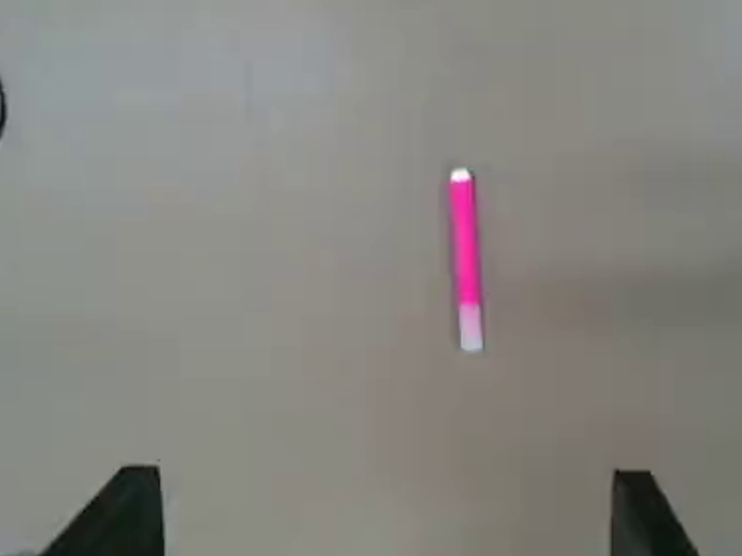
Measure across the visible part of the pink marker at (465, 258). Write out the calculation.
Physical size ≈ 13.5 cm
Opposite edges: (460, 168), (472, 350)
Size in the image = √((472 - 460)² + (350 - 168)²) = 182 px
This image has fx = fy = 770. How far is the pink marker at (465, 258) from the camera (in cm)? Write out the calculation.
Distance from the camera = focal length · physical size / size in the image = 770 · 13.5 / 182 = 57.1 cm
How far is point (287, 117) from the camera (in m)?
0.557
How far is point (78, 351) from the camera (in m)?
0.589
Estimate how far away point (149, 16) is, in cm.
54.9
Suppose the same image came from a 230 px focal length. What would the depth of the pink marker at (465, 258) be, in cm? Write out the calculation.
Distance from the camera = focal length · physical size / size in the image = 230 · 13.5 / 182 = 17.1 cm
